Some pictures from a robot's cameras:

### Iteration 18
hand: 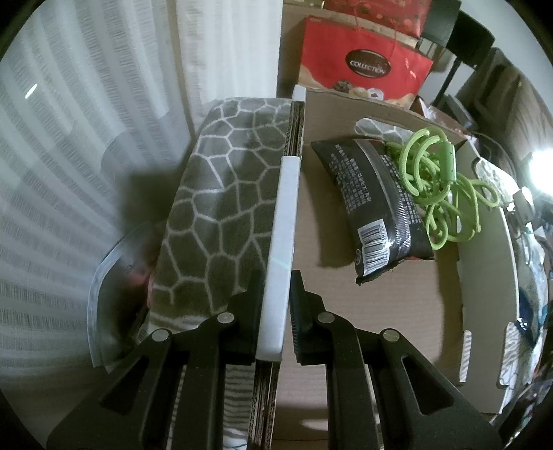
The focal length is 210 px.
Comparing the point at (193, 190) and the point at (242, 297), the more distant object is the point at (193, 190).

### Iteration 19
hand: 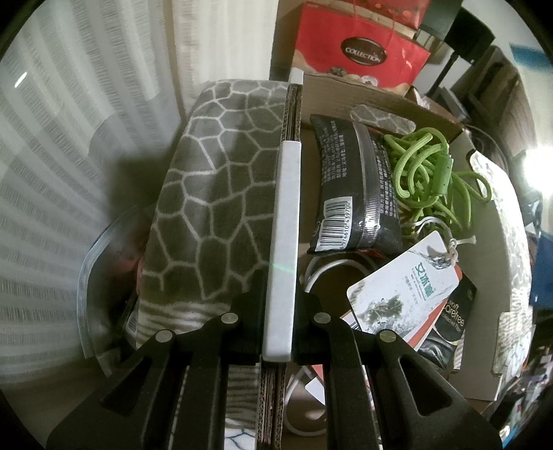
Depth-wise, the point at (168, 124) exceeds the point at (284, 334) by 17.5 centimetres.
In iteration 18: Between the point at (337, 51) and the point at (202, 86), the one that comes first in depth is the point at (202, 86).
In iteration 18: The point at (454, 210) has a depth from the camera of 14.7 centimetres.
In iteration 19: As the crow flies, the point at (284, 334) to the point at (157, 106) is 27.4 centimetres.
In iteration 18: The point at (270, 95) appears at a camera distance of 37.9 centimetres.
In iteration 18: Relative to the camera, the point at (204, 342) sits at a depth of 6.1 centimetres.
